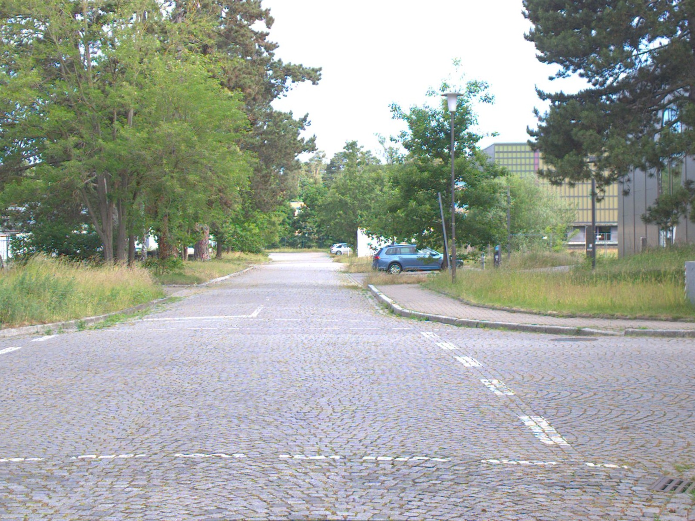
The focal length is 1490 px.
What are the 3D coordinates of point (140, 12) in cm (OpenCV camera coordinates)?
(-771, -915, 5517)

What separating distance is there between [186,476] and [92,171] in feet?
151

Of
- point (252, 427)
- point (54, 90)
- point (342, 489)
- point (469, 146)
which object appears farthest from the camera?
point (54, 90)

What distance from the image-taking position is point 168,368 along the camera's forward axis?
17.2 m

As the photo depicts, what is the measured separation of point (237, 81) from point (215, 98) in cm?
1297

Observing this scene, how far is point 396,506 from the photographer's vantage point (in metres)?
8.60

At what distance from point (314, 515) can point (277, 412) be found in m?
4.37

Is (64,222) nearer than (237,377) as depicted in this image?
No

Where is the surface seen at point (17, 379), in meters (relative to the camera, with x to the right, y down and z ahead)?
(-3.62, 1.29, 16.24)

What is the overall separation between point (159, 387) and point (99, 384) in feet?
2.98

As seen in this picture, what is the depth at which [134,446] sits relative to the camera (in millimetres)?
10796

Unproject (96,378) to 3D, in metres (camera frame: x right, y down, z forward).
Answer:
(-2.74, 1.28, 16.16)

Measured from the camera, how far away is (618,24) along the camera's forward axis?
3993 centimetres

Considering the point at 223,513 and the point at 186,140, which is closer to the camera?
the point at 223,513

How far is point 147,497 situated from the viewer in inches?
347

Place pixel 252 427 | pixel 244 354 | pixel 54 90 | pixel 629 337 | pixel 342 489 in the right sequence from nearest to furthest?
pixel 342 489, pixel 252 427, pixel 244 354, pixel 629 337, pixel 54 90

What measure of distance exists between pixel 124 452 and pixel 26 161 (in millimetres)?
52987

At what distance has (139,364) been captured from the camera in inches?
705

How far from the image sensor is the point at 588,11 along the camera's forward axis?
4416 cm

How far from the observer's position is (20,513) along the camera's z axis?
8.28m

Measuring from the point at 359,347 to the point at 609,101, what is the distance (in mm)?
24802

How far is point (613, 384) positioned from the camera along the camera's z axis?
15453 mm

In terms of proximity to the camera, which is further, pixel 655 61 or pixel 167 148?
pixel 167 148
